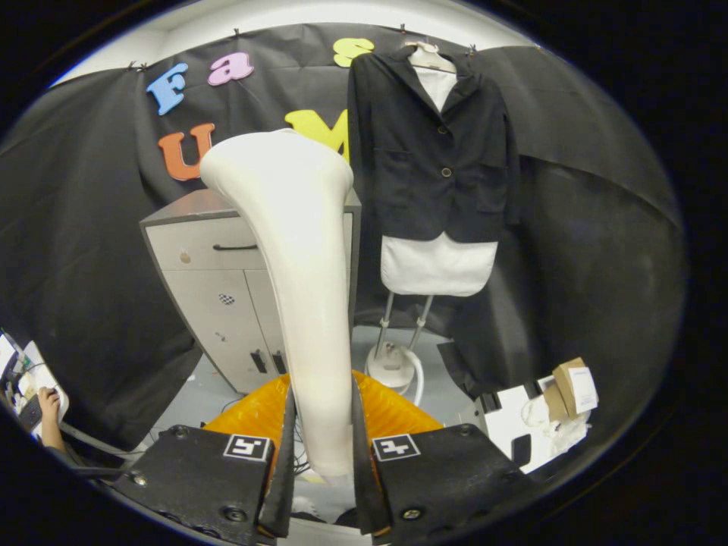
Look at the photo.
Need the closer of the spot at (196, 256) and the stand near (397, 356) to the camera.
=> spot at (196, 256)
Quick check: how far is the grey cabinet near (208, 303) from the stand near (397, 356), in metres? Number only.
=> 0.931
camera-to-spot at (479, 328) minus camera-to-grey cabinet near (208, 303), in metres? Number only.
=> 0.661
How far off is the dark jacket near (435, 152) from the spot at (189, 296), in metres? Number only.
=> 0.743
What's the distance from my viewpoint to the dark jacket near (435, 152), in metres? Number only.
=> 0.493
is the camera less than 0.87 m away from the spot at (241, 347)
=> yep
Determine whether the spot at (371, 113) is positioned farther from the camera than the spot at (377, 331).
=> nope
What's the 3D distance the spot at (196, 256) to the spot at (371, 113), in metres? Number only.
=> 0.558
